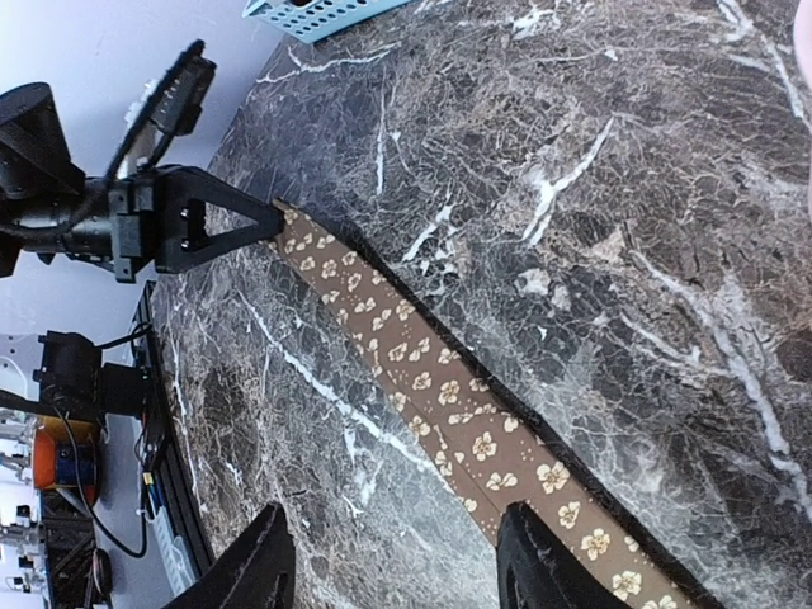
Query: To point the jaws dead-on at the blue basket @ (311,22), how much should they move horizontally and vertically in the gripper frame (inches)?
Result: Left: 3 in, up: 7 in
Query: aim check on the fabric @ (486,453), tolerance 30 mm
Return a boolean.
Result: False
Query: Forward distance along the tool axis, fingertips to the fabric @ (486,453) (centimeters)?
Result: 6 cm
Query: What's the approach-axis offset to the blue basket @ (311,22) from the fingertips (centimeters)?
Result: 38 cm
